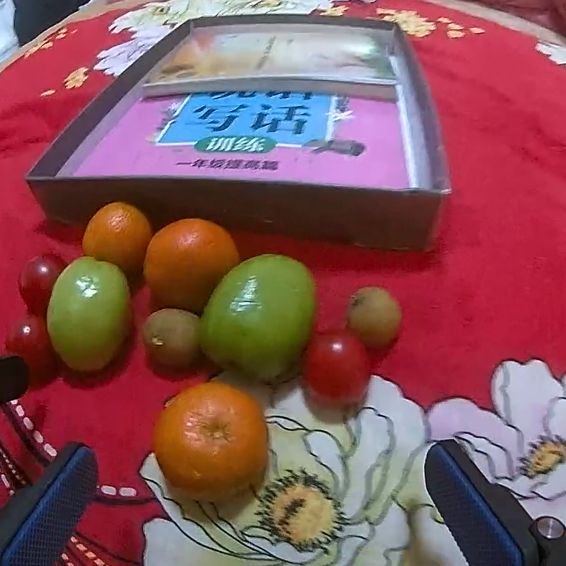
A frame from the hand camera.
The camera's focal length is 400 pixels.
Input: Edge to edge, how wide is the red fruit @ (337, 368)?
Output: 1.0 inches
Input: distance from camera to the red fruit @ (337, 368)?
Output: 5.6 inches
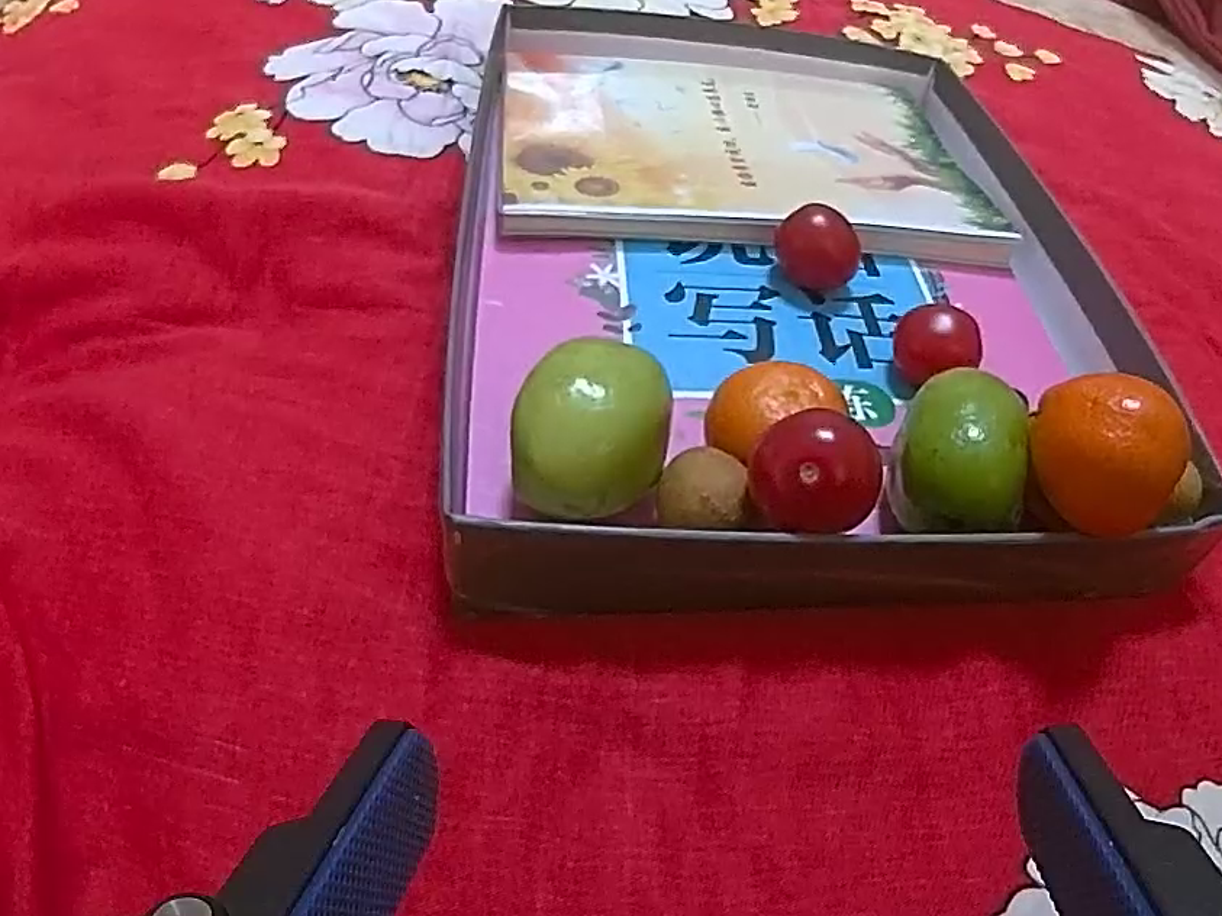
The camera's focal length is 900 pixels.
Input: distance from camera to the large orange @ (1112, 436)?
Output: 8.0 inches
